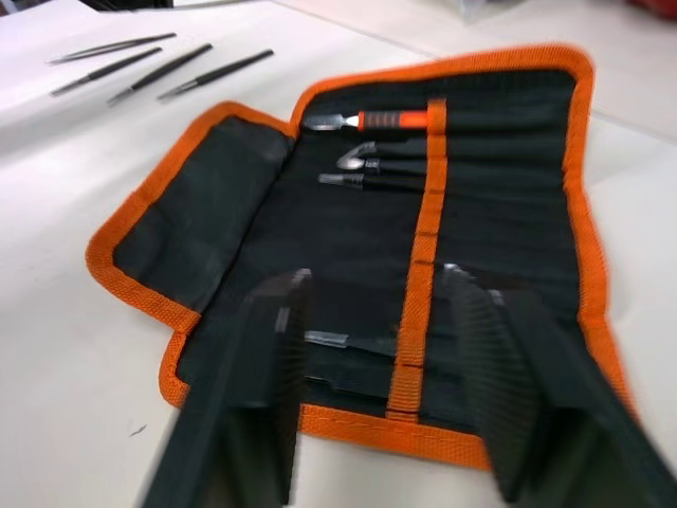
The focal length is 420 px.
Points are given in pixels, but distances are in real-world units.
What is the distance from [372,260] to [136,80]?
298 millimetres

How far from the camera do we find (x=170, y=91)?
0.334m

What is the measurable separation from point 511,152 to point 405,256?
82mm

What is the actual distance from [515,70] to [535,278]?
0.111 meters

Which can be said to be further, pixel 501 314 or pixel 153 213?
pixel 153 213

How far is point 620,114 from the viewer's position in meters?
0.241

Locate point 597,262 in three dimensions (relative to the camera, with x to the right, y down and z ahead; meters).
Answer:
(0.103, 0.005, 0.164)

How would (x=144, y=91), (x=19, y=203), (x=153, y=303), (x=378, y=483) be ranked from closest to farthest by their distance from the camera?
(x=378, y=483) → (x=153, y=303) → (x=19, y=203) → (x=144, y=91)

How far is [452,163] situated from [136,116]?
24.0 centimetres

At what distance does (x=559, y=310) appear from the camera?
0.502 ft

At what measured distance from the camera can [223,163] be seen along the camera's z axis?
0.712 feet

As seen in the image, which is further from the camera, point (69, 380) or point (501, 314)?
point (69, 380)

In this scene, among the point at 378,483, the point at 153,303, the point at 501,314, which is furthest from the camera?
the point at 153,303

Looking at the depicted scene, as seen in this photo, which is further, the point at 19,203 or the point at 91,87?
the point at 91,87

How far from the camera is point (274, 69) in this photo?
342mm

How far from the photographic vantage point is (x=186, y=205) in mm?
199

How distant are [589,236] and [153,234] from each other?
18.8cm

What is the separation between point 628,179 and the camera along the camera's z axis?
20.4cm

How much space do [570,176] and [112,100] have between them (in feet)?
1.113

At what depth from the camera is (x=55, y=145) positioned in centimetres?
30.1

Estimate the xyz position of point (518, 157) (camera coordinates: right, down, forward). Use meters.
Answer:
(0.090, -0.046, 0.207)

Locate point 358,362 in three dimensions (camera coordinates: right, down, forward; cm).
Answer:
(0.7, 4.1, 15.2)

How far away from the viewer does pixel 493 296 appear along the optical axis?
75 mm
